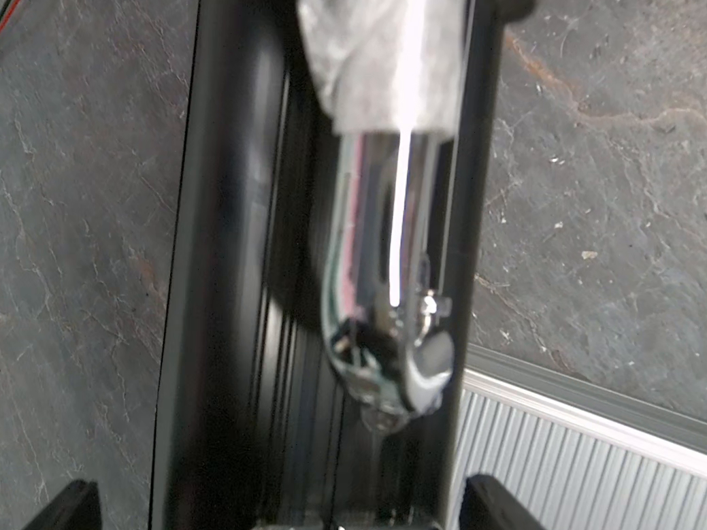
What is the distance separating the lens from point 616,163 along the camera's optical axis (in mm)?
249

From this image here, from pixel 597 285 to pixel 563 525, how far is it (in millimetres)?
108

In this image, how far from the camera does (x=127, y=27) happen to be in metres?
0.318

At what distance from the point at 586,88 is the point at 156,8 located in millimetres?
283

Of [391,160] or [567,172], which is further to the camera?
[567,172]

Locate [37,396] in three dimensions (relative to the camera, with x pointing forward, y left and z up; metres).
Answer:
(0.343, 0.261, -0.103)

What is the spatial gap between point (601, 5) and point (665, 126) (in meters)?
0.065

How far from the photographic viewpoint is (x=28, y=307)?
344mm

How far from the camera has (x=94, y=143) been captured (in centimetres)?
32.6

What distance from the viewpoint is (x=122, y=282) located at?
321 millimetres

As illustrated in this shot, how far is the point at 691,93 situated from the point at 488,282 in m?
0.122

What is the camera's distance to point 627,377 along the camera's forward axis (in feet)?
0.821

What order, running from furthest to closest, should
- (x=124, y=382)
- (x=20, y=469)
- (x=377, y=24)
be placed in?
(x=20, y=469), (x=124, y=382), (x=377, y=24)

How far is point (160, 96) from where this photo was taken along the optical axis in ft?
1.020

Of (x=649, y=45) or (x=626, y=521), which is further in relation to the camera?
(x=649, y=45)

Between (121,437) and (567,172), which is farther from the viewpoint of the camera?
(121,437)

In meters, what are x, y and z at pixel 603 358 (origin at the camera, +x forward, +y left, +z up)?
(0.253, -0.121, -0.043)

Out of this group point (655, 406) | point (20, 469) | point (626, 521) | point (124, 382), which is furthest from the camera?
point (20, 469)

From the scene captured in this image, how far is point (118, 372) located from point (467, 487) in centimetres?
30.5

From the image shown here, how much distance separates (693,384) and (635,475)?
75 mm

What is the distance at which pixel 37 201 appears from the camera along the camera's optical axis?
0.341 m

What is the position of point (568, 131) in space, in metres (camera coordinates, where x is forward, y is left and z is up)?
(0.254, -0.107, 0.065)

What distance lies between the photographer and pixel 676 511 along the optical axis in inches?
7.54
